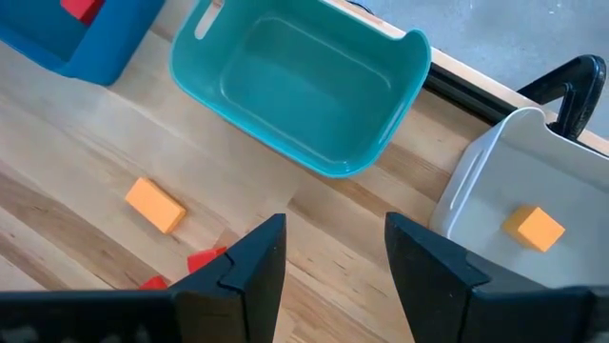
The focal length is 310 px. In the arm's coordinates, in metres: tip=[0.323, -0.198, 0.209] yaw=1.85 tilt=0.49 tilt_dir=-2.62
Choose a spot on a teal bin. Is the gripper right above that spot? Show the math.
Teal bin: at (303, 75)
Spot straight below the gripper: (347, 214)
Error right in the picture ≈ -0.046 m
Error up in the picture ≈ 0.152 m
Picture right, in the arm's axes = (cos(yaw), sin(yaw)) = (cos(1.85), sin(1.85)) = (-0.276, 0.961)
Picture up, in the arm's axes = (-sin(yaw), cos(yaw)) = (-0.961, -0.276)
Move = error right · picture right + error up · picture up = -0.046 · (-0.276, 0.961) + 0.152 · (-0.961, -0.276) = (-0.133, -0.086) m
Target = tip + move = (0.323, -0.198) + (-0.133, -0.086) = (0.190, -0.284) m
Length of the move = √((-0.133)² + (-0.086)²) = 0.158 m
Lined up (within 0.02 m)? 0.158 ≥ 0.02, so no
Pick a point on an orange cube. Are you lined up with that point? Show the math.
Orange cube: at (529, 225)
Spot straight below the gripper: (347, 214)
Error right in the picture ≈ 0.168 m
Error up in the picture ≈ -0.010 m
Picture right, in the arm's axes = (cos(yaw), sin(yaw)) = (cos(1.85), sin(1.85)) = (-0.276, 0.961)
Picture up, in the arm's axes = (-sin(yaw), cos(yaw)) = (-0.961, -0.276)
Move = error right · picture right + error up · picture up = 0.168 · (-0.276, 0.961) + (-0.010) · (-0.961, -0.276) = (-0.037, 0.164) m
Target = tip + move = (0.323, -0.198) + (-0.037, 0.164) = (0.286, -0.034) m
Length of the move = √((-0.037)² + 0.164²) = 0.168 m
Lined up (within 0.02 m)? 0.168 ≥ 0.02, so no
